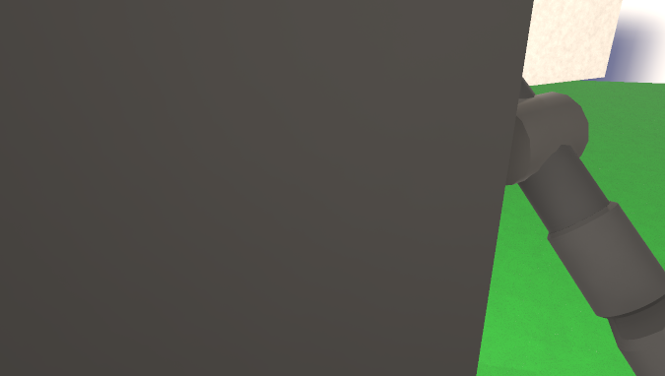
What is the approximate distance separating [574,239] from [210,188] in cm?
27.2

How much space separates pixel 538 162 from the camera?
0.291m

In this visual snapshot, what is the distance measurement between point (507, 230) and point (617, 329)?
1.891m

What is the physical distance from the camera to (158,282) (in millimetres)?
414

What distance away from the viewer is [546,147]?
0.948ft

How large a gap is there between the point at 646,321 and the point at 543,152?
0.121m

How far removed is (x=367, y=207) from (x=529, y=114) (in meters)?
0.131

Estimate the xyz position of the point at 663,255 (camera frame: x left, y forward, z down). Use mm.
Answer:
(-1448, 1809, 295)

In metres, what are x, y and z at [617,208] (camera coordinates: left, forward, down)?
(-0.195, 0.285, 0.014)

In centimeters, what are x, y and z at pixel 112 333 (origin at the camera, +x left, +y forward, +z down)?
(22.2, 46.3, 14.7)

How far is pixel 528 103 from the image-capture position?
0.977 ft

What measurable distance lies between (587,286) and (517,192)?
2263 millimetres

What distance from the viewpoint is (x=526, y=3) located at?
23.9 cm

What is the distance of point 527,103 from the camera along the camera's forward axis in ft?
0.977

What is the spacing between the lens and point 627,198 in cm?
227.2

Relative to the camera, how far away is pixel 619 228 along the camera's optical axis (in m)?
0.278

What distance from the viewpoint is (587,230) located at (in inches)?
11.07
